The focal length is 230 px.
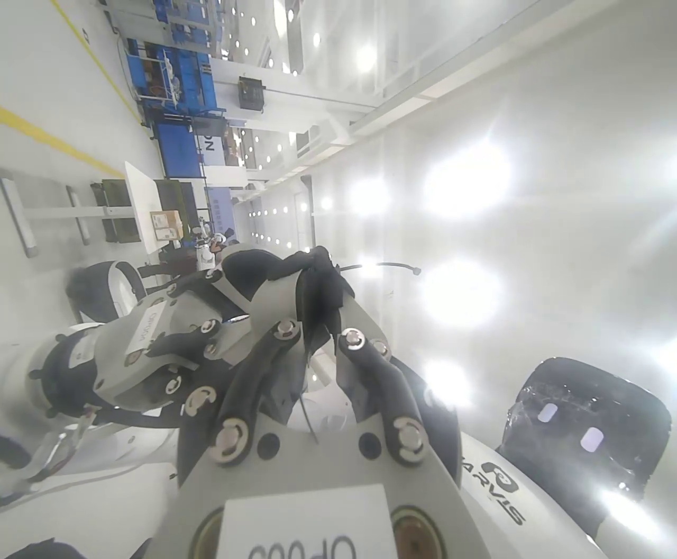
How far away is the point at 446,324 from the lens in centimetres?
445.7

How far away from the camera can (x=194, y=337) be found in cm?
12.9

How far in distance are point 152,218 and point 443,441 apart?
2.285m

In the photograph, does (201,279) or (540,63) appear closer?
(201,279)

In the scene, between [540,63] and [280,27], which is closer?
[540,63]

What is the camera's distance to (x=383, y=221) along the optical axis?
5.196m

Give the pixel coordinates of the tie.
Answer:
[392,265]

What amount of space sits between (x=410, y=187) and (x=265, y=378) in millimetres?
5186

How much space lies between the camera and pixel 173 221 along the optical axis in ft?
6.332

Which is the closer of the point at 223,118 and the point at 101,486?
the point at 101,486

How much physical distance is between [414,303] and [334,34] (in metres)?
5.773

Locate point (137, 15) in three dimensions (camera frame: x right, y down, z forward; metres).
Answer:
(-2.759, -3.837, 3.445)

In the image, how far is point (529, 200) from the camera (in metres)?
3.302

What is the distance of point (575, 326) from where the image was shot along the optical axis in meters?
3.208

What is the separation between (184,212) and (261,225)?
14.595 feet

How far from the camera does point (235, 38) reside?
16.469 feet

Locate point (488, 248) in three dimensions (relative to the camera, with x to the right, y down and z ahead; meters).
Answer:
(2.604, -0.473, 3.772)

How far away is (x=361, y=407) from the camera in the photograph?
0.275 ft
